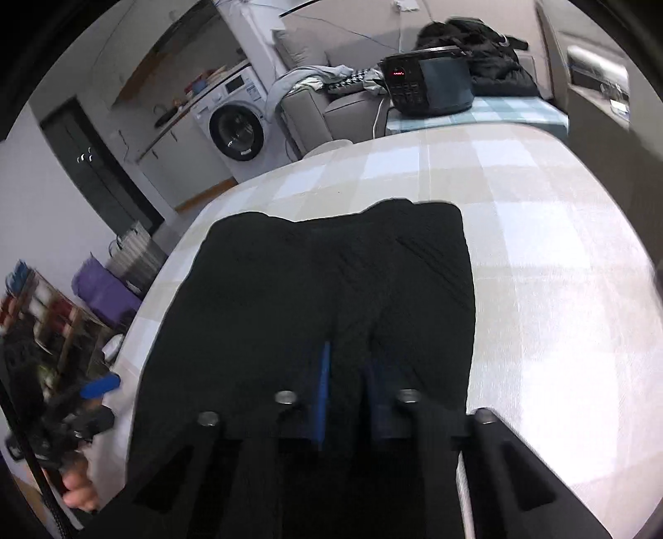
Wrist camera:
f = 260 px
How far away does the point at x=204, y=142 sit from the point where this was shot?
About 176.5cm from the camera.

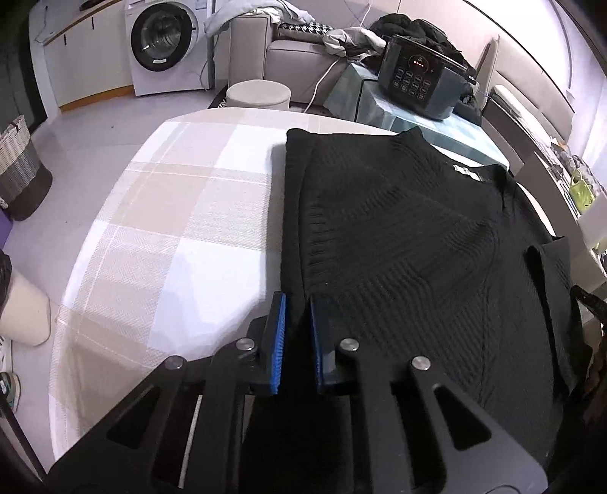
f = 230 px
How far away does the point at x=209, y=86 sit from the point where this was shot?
About 124.6cm from the camera.

